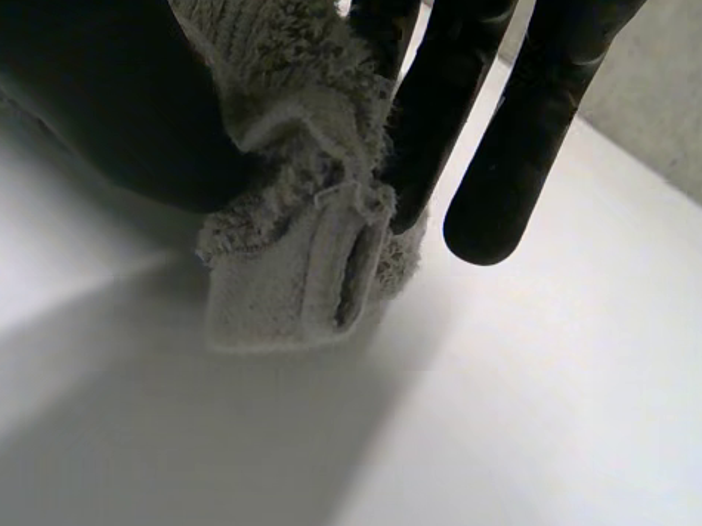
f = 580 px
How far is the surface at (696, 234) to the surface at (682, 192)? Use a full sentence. From the surface at (696, 234) to the surface at (682, 192) it is 9.9cm.
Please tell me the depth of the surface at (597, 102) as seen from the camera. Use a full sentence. The camera sees the surface at (597, 102) at a depth of 63.8cm.
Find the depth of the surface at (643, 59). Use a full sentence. The distance from the camera to the surface at (643, 59) is 60.5cm.
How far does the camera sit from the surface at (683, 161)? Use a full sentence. The camera sees the surface at (683, 161) at a depth of 62.4cm.
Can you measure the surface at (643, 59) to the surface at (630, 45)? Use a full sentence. The surface at (630, 45) lies at a distance from the surface at (643, 59) of about 2.0cm.
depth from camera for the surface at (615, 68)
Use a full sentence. Relative to the camera, the surface at (615, 68) sits at a depth of 61.9cm.
